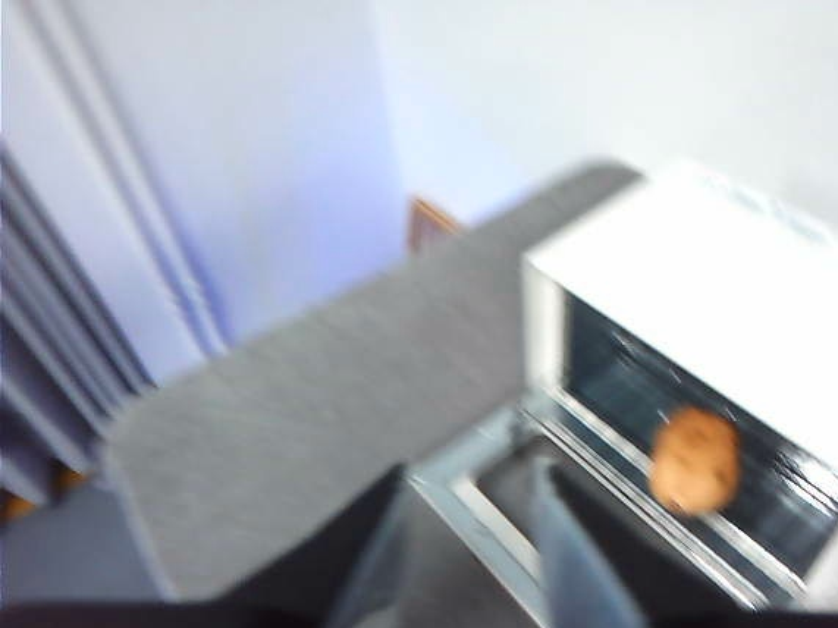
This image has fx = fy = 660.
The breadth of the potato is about 0.062 m.
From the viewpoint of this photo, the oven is 0.501 m away.
